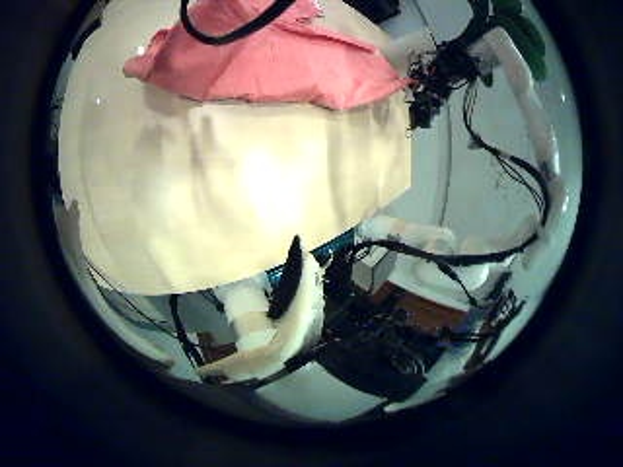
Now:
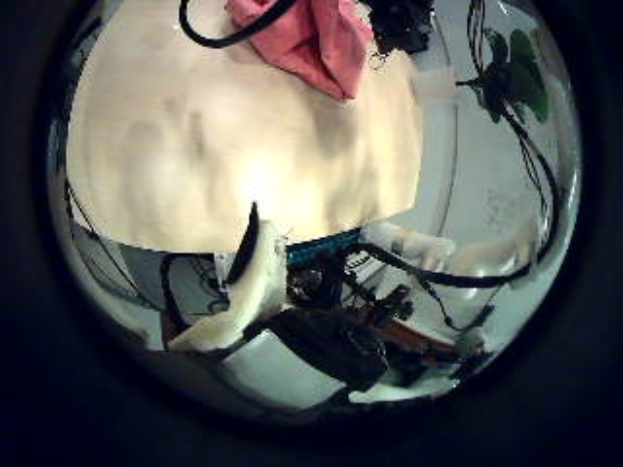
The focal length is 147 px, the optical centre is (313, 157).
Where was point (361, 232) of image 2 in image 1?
[358, 228]
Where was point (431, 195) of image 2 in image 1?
[432, 165]
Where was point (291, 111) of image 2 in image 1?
[234, 144]
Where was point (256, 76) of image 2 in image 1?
[185, 121]
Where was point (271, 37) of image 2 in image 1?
[179, 78]
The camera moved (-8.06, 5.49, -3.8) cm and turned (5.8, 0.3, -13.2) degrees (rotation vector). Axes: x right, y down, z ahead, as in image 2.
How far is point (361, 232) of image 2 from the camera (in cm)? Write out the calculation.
Same point in image 1: (358, 228)
Lens distortion: too large to triangulate
Depth ≈ 48.7 cm
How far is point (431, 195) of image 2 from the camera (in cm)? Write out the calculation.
Same point in image 1: (432, 165)
Lens distortion: too large to triangulate
Depth ≈ 93.2 cm
